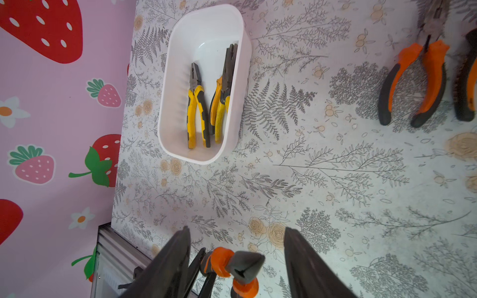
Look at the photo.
how far is the white storage box seen at (211, 28) in front of gripper along the direction its pointing -> About 335 mm along the axis.
how far is the orange-handled pliers seen at (431, 31) in front of gripper along the direction its pointing -> About 164 mm along the axis.
What vertical jog, in the tool frame, puts the fingertips in line with the orange-handled pliers seen at (431, 31)? -> Offset is 112 mm up.
From the camera's perspective on the wrist, up or down to point at the white storage box seen at (211, 28)? -> Up, in its own frame.
Left or right of the claw is the orange-handled pliers seen at (431, 31)? -> Looks like right.
Relative to my gripper, is the white storage box seen at (211, 28) on the left or the right? -> Left, judging by the image.
